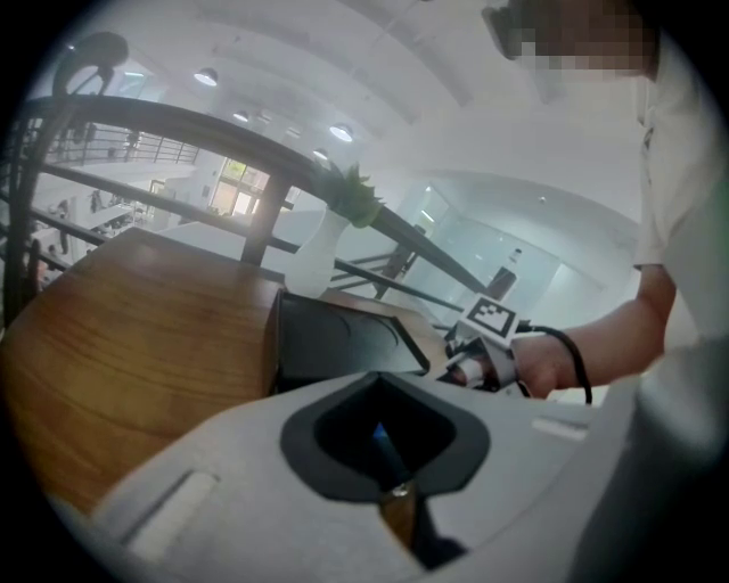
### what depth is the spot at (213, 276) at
27.5 cm

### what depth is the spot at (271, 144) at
30.8 cm

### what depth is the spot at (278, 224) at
157.8 cm

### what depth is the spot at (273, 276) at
40.1 cm

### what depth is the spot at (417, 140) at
277.2 cm

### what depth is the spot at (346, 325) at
27.5 cm

